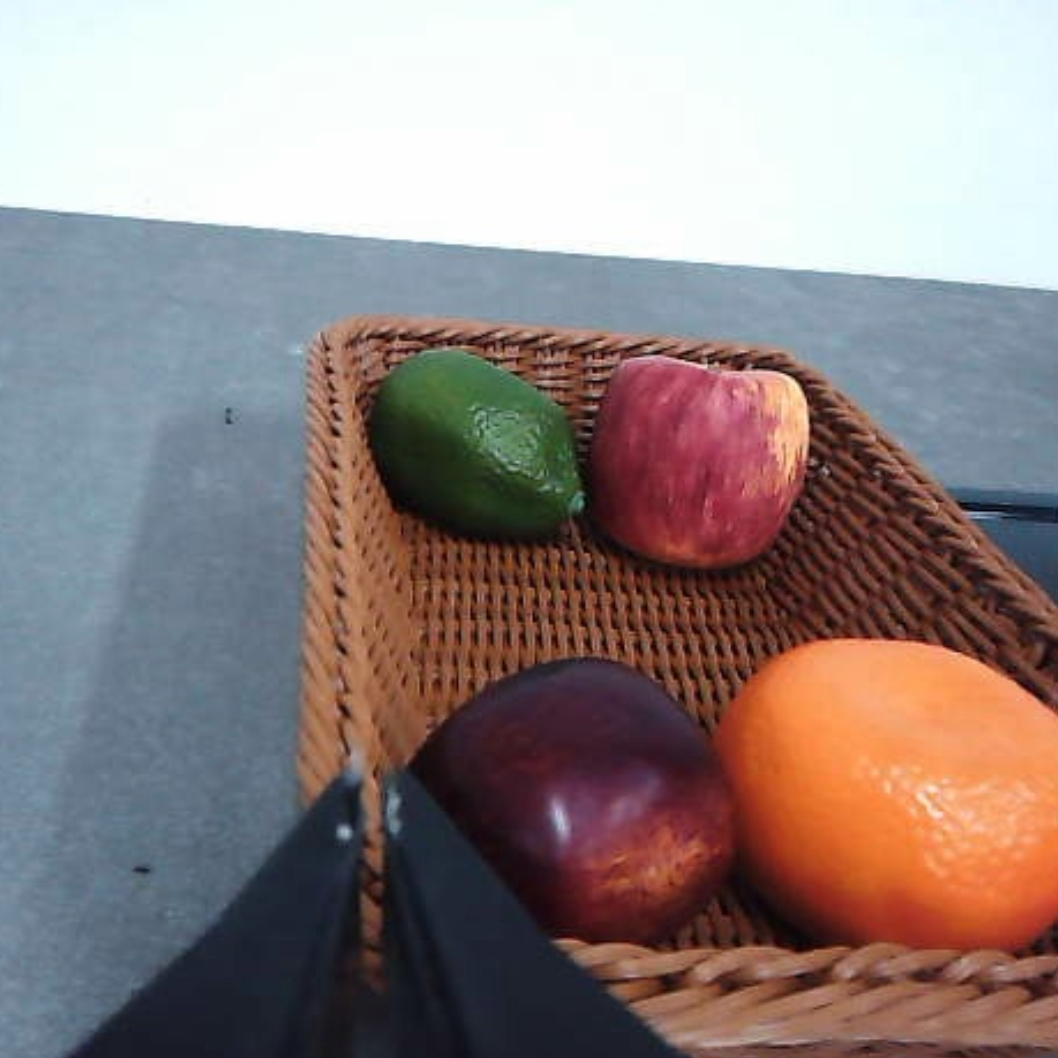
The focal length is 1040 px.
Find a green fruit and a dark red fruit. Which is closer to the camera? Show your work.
Green fruit: pixel (473, 446), depth ≈ 35.0 cm
Dark red fruit: pixel (584, 796), depth ≈ 19.9 cm
Comparison: 19.9 < 35.0
Closer: dark red fruit
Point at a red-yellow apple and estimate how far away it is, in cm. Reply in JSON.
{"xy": [699, 457], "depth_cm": 33.2}
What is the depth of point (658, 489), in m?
0.340
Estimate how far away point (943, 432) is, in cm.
53.0
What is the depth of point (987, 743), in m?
0.214
